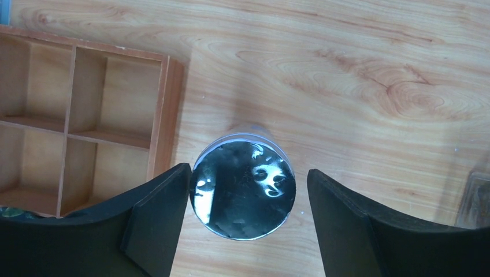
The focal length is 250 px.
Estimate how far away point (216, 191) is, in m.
0.129
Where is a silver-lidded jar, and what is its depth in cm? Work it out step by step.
Position in the image: (242, 180)
Opposite edges: (197, 217), (287, 157)
Apparent size = √((287 - 197)² + (217 - 157)²) = 108 px
Real size ≈ 5.7 cm
Depth = focal length × real size / apparent size = 250 × 5.7 / 108 = 13.2 cm
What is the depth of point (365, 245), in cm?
7.4
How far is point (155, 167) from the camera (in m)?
0.238
